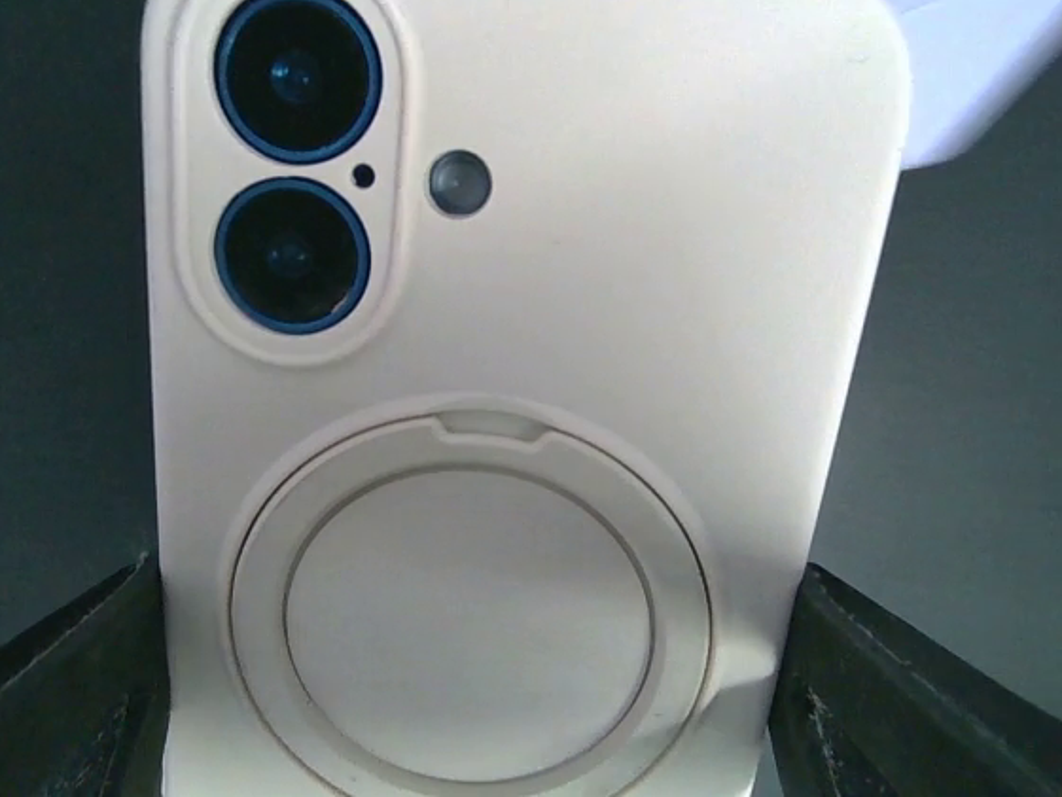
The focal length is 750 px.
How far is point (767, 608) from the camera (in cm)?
8.0
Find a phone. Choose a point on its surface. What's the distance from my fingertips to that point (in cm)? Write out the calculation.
Where the fingertips would meet: at (469, 604), depth ~ 9.6 cm
Phone: at (519, 201), depth ~ 7.2 cm
Forward = object depth - fingertip depth = 7.2 - 9.6 = -2.4 cm
Right of the fingertips ~ 0.5 cm
Down from the fingertips ~ -4.7 cm
Distance = sqrt(forward**2 + right**2 + down**2) = sqrt((-2.4)**2 + 0.5**2 + (-4.7)**2) = 5.3 cm
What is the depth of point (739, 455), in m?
0.078
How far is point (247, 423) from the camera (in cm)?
7.7
